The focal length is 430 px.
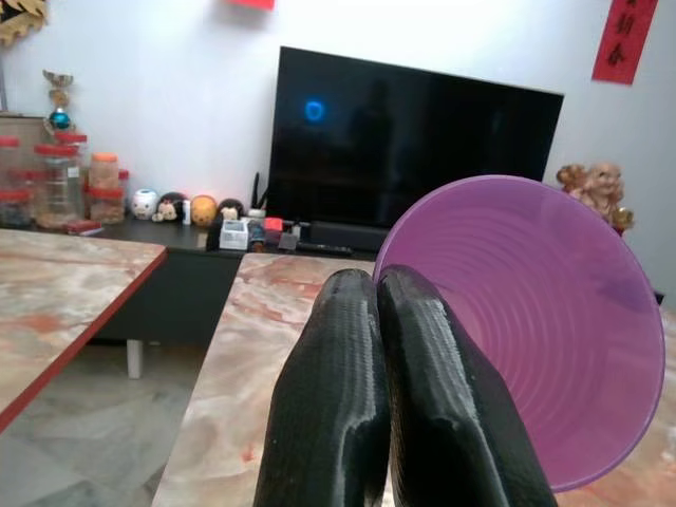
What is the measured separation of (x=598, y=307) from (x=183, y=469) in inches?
12.76

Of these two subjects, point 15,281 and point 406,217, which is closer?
point 406,217

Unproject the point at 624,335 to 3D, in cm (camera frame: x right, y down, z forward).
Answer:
(7.7, 2.2, 11.4)

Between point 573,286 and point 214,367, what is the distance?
415mm

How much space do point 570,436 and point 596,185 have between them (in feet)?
6.119

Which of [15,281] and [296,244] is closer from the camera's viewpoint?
[15,281]

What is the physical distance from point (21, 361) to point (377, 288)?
0.484 metres

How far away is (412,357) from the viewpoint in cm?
6.5

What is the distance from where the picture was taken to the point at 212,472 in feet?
1.080

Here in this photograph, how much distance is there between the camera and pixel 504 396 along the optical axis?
61 mm

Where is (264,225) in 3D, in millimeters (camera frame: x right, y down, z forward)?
(-261, -93, 1476)

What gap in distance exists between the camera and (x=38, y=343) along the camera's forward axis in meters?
0.466

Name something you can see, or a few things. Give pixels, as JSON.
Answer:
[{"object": "dark television", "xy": [411, 143]}]

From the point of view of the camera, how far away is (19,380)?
1.319ft

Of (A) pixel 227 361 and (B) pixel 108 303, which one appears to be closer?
(A) pixel 227 361

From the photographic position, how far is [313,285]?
2.424 feet

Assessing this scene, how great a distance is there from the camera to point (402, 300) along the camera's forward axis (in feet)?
0.253

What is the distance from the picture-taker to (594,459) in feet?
0.325
